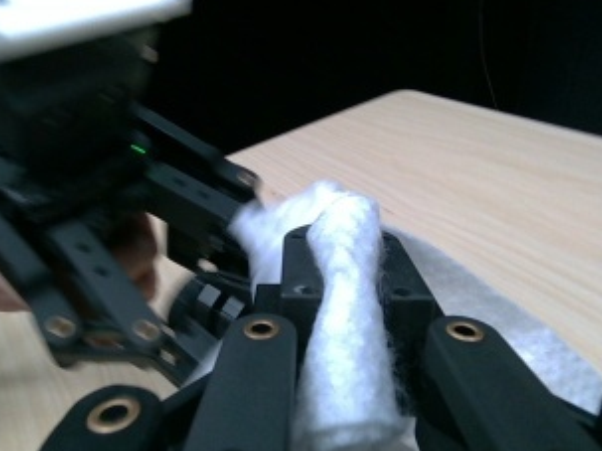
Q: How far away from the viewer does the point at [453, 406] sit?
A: ~5.7 cm
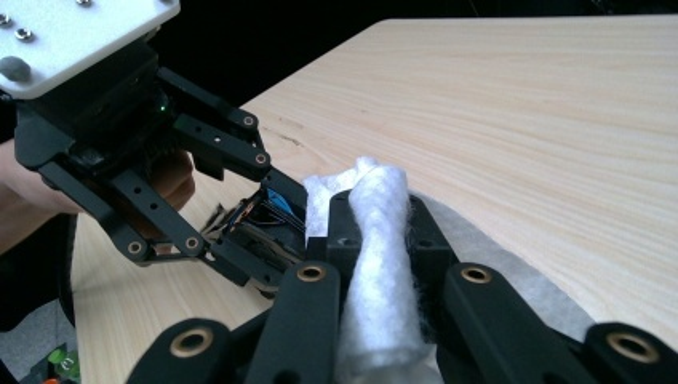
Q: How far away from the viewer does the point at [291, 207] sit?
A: ~16.8 cm
